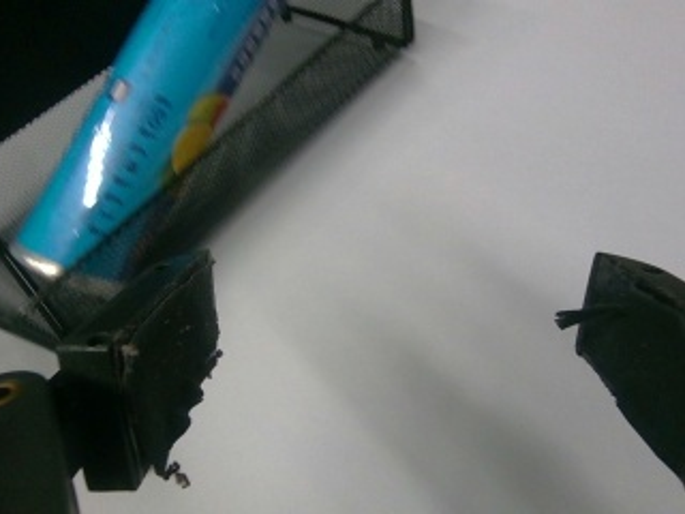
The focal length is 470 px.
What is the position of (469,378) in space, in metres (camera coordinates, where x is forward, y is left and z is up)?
(0.210, -0.058, -0.055)

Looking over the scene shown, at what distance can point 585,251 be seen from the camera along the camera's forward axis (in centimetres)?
22.8

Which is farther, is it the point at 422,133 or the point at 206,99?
the point at 422,133

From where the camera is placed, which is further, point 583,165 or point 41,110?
point 41,110

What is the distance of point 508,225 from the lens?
246 mm

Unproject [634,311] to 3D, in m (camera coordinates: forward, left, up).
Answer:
(0.075, -0.048, -0.009)

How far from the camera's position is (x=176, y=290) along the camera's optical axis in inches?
3.04

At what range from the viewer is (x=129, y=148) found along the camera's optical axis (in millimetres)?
232

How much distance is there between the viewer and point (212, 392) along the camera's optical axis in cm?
23.8

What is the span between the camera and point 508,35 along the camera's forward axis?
0.326 m

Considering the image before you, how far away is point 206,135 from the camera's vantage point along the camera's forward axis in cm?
25.6

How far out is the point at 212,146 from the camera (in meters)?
0.260

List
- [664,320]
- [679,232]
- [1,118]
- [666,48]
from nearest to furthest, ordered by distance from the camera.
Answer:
[664,320], [679,232], [666,48], [1,118]

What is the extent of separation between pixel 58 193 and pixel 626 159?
29.5cm

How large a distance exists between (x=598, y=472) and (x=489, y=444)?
4.2 centimetres

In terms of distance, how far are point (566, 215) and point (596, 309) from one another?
176 mm

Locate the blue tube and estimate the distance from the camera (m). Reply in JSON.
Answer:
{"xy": [142, 118], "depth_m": 0.234}

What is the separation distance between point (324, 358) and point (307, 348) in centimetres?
1.1
